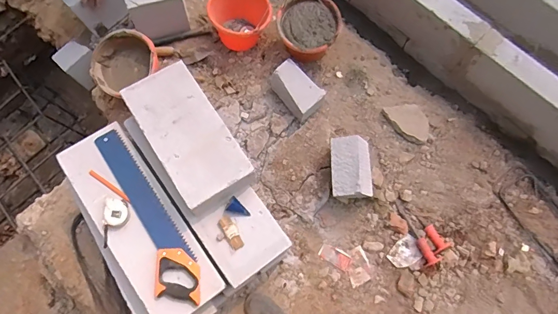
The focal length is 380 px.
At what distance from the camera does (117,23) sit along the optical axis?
1609 mm

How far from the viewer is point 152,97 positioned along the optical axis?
3.473 feet

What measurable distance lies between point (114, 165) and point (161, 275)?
0.36 meters

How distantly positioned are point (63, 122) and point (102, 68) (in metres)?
1.28

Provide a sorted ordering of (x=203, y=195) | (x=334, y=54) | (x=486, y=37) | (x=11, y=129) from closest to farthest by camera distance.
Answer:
(x=203, y=195) → (x=486, y=37) → (x=334, y=54) → (x=11, y=129)

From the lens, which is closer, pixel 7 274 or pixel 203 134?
pixel 203 134

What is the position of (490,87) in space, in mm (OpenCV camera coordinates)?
(788, -259, 1398)

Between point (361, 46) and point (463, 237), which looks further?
point (361, 46)

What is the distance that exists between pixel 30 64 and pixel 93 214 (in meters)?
1.74

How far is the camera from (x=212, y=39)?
154.6 cm

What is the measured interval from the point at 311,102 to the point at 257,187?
0.37m

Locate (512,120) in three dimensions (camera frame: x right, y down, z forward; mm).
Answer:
(880, -137, 1416)

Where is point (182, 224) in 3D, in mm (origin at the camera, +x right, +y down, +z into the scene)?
(-270, 189, 1053)

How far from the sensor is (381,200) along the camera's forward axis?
1357 mm

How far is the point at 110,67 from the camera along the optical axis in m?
1.41

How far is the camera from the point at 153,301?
972 millimetres

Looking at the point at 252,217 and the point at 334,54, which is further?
the point at 334,54

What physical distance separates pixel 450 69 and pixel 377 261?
795 millimetres

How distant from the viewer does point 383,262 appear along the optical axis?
51.89 inches

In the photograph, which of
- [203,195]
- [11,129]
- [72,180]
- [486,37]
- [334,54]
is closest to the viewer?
[203,195]

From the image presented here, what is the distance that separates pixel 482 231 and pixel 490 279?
0.524 feet

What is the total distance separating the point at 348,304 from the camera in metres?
1.28

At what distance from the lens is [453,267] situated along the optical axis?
1292mm
